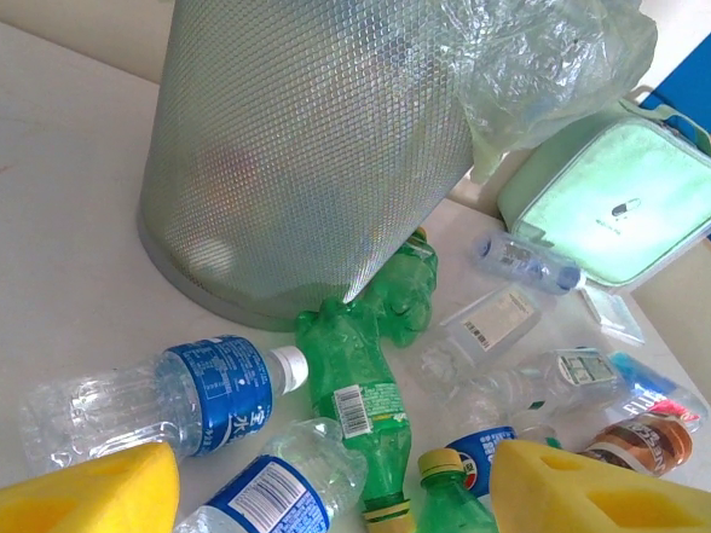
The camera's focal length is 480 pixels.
Query: How far should I advance the hand so its fingertips are level with the blue label at (270, 498)?
Result: 0.097 metres
Query: Find the depth of the green bottle at (353, 389).
Result: 0.309 metres
Query: How far left or right of the fingertips is the blue label at (270, 498)?
Result: 0.030 metres to the left
Query: Could you work out how far sideways the hand has to go to line up with the green bottle at (353, 389)?
Result: 0.015 metres to the right
Query: by how far is the blue label at (270, 498) above or below the gripper axis in the wrist cam image
Result: 0.123 metres down
